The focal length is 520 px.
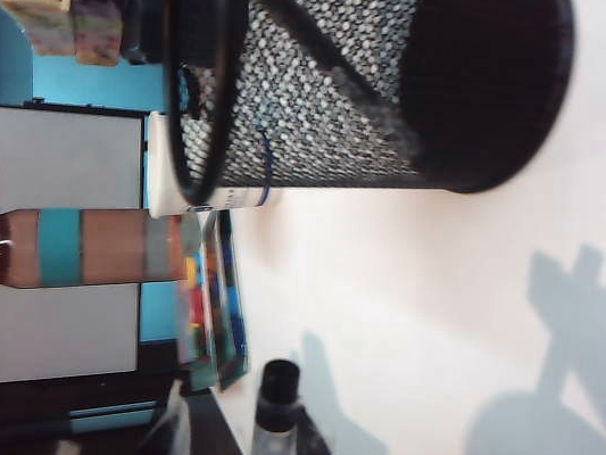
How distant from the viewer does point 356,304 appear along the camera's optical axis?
0.860 feet

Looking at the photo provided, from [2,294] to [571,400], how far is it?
8.007 ft

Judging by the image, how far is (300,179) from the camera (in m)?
0.15

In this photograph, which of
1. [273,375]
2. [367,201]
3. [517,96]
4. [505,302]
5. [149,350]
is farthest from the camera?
[149,350]

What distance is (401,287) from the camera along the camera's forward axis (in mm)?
224

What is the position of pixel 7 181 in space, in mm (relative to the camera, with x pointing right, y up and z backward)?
(-1260, 196, -2171)

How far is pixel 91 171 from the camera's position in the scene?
2313 mm

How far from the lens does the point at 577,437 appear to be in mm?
145

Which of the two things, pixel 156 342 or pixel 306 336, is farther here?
pixel 156 342

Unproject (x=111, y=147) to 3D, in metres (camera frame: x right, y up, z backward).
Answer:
(-0.880, 0.369, -2.349)

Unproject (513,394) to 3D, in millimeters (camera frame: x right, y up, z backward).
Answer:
(66, -52, -166)

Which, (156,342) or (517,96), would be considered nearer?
(517,96)

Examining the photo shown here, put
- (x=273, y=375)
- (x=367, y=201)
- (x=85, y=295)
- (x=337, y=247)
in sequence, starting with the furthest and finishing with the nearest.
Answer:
(x=85, y=295)
(x=337, y=247)
(x=367, y=201)
(x=273, y=375)

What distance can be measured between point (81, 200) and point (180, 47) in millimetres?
2319

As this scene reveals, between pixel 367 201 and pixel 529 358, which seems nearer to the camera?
pixel 529 358

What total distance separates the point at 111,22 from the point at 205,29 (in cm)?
41.7

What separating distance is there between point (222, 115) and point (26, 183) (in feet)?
7.89

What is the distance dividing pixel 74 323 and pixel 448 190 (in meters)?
2.40

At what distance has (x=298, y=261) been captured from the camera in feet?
1.10

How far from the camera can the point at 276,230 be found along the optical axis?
0.38 m

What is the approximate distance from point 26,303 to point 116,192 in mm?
604

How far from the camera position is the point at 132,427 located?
5.07 m

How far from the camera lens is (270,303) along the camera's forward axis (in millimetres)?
393
